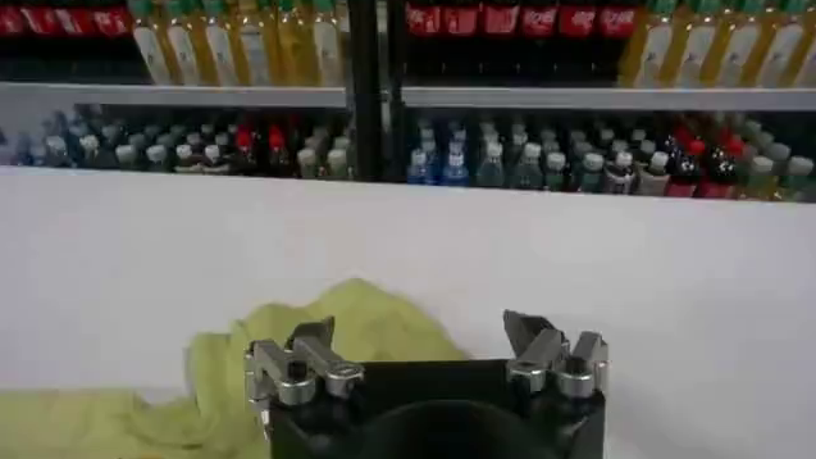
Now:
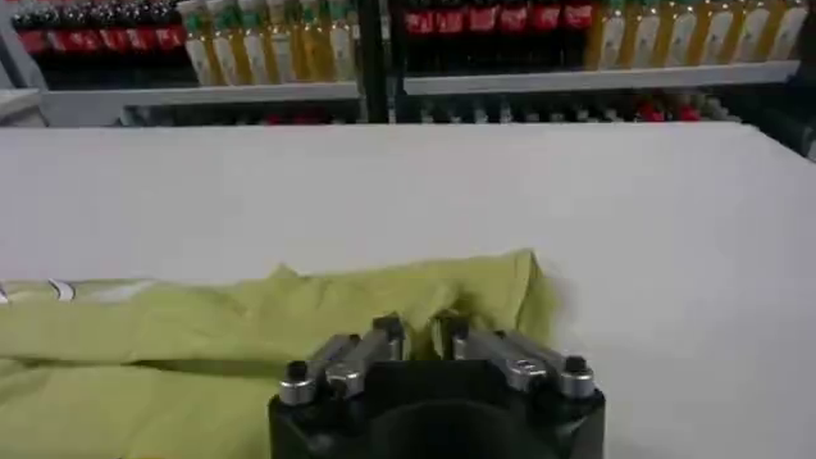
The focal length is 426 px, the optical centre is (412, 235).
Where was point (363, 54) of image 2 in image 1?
[353, 56]
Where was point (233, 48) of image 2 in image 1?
[193, 40]
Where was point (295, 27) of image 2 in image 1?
[270, 17]
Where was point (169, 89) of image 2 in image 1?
[114, 86]
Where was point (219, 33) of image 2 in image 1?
[175, 21]
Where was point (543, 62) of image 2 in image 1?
[570, 74]
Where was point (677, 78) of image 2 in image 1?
[726, 101]
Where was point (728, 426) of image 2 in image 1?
out of view
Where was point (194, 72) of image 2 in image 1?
[144, 66]
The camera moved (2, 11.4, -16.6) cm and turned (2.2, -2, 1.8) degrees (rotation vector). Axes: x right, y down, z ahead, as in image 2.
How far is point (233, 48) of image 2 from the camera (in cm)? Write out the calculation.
Same point in image 1: (193, 40)
Lens distortion: small
Without the rotation = (193, 40) rotated by (-2.2, 2, -1.8) degrees = (209, 69)
Shift in x = 209 − 233 = -24 px
Pixels from centre = 209 − 412 = -203 px
Depth = (focal length × move right − pixels from centre × move ahead) / shift = (426 × 2 − (-203) × (-16.6)) / (-24) = (852 − 3369.8) / (-24) = -2517.8 / (-24) = 104.9 cm
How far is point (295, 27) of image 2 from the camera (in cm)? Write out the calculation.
Same point in image 1: (270, 17)
Lens distortion: small
Without the rotation = (270, 17) rotated by (-2.2, 2, -1.8) degrees = (282, 44)
Shift in y = 44 − 27 = 17 px
Pixels from centre = 44 − 235 = -191 px
Depth = (focal length × move down − pixels from centre × move ahead) / shift = (426 × 11.4 − (-191) × (-16.6)) / 17 = (4856.4 − 3170.6) / 17 = 1685.8 / 17 = 99.2 cm
